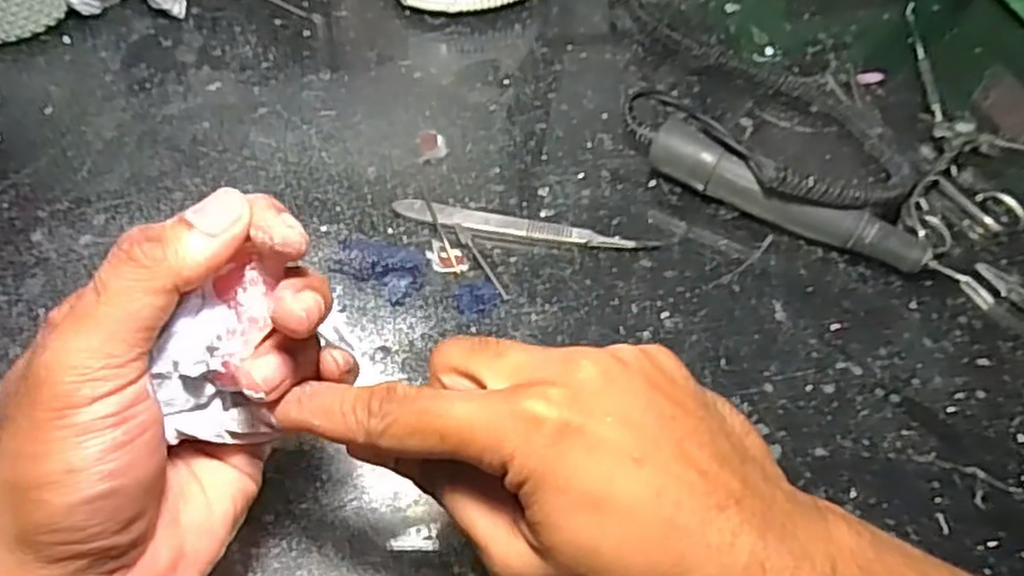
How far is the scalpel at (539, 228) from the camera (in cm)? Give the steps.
Edges: (394, 201), (656, 247)
True size ≈ 13.7 cm
Apparent size = sqrt((656 - 394)^2 + (247 - 201)^2) = 266 px
Focal length ≈ 720 px
Distance = focal length * true size / apparent size = 720 * 13.7 / 266 = 37.1 cm
